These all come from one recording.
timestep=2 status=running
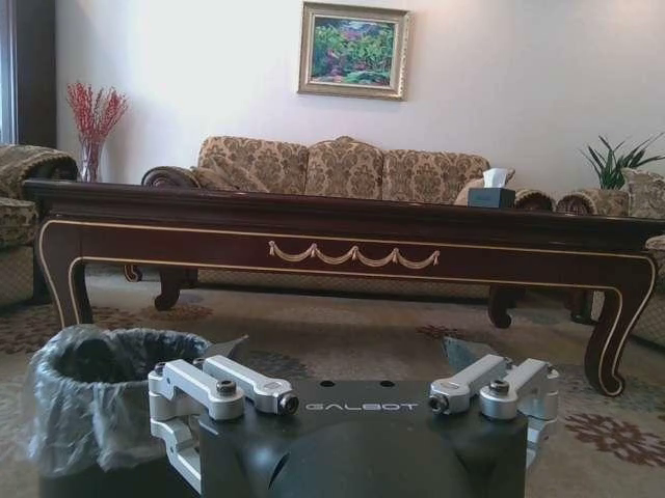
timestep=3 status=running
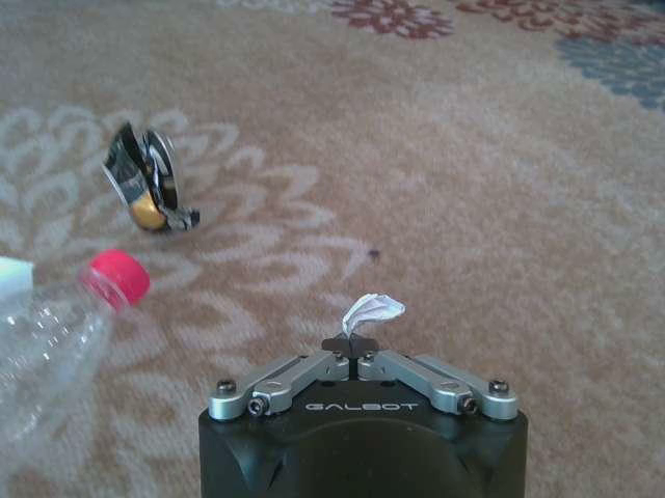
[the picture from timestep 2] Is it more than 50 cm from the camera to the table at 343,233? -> yes
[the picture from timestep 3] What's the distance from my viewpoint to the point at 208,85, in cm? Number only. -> 44
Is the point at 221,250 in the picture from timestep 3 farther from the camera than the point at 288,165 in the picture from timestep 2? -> no
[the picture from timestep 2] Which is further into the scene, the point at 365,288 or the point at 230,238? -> point at 365,288
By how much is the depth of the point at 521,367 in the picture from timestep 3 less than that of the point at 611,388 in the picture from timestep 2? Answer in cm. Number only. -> 90
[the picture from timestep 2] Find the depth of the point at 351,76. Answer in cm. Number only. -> 304
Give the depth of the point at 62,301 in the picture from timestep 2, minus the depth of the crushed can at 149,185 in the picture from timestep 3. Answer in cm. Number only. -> 82
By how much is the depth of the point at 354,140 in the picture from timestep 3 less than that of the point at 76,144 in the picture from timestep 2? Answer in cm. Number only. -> 264
